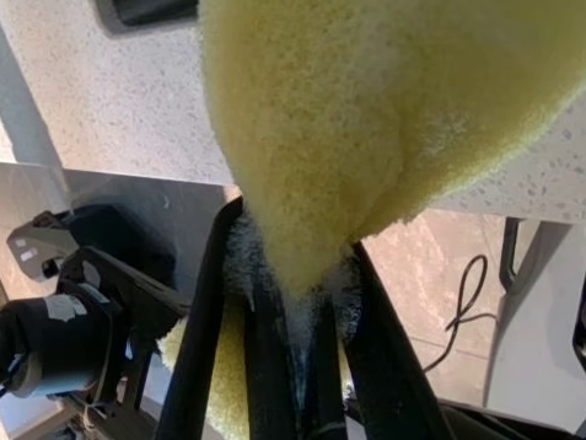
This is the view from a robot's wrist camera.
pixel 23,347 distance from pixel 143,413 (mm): 116
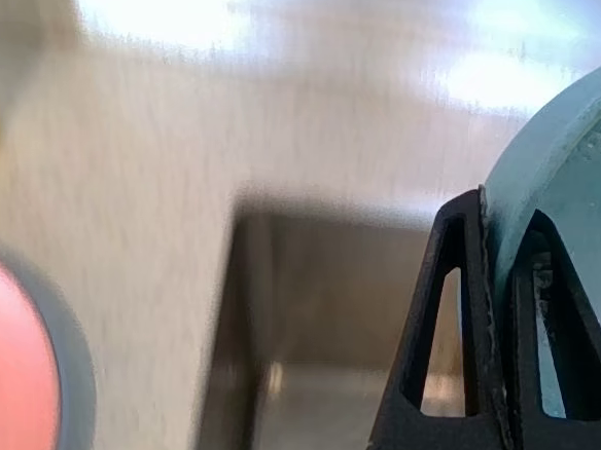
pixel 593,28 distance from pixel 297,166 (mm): 199
